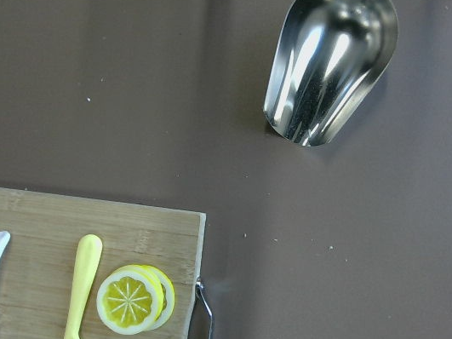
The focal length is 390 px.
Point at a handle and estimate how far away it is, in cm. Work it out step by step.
Location: (88, 249)
Edge pixels: (73, 332), (92, 234)
Apparent size = √((92 - 73)² + (332 - 234)²) = 100 px
Physical size ≈ 9.2 cm
Depth = focal length × physical size / apparent size = 390 × 9.2 / 100 = 35.9 cm
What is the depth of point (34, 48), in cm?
39.9
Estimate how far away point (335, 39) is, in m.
0.344
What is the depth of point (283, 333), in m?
0.362
